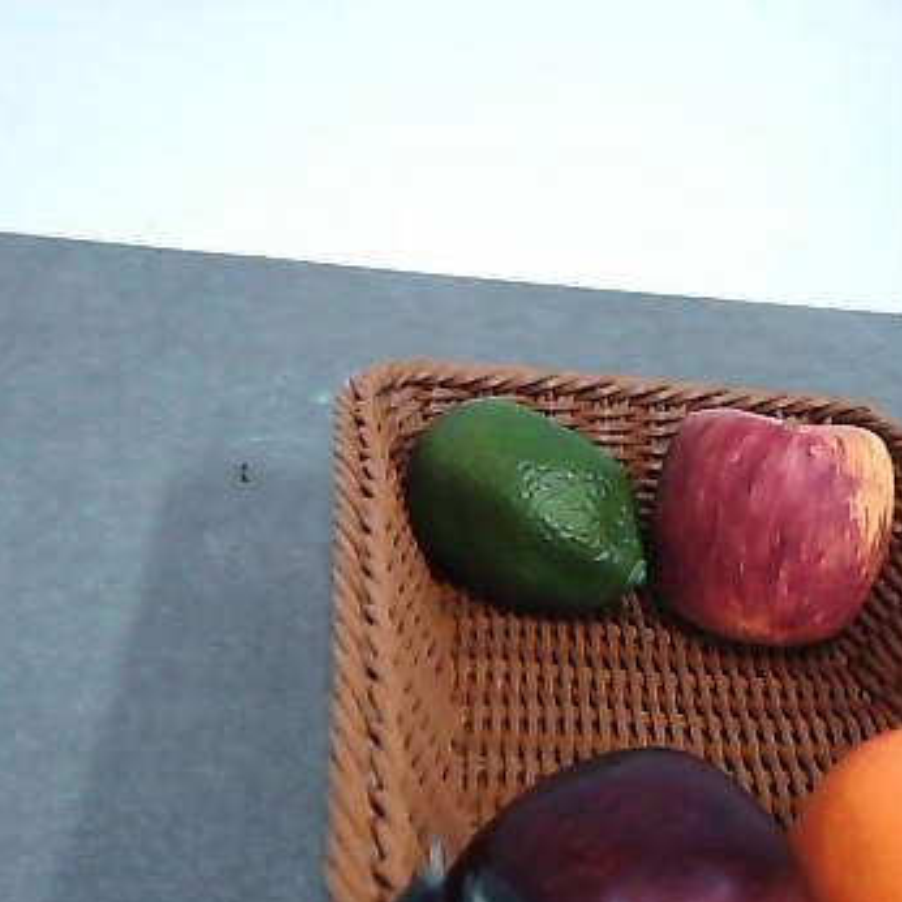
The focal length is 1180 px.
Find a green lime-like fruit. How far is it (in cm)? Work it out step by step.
Location: (522, 504)
Opposite edges: (410, 449), (645, 579)
Apparent size = sqrt((645 - 410)^2 + (579 - 449)^2) = 269 px
True size: about 8.4 cm
Distance from the camera = focal length * true size / apparent size = 1180 * 8.4 / 269 = 36.8 cm
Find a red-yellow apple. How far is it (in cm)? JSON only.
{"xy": [772, 527], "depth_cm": 33.5}
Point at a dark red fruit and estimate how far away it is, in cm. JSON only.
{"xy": [642, 898], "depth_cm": 19.8}
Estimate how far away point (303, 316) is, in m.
0.62
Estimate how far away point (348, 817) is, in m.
0.21
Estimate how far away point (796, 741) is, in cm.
34.2
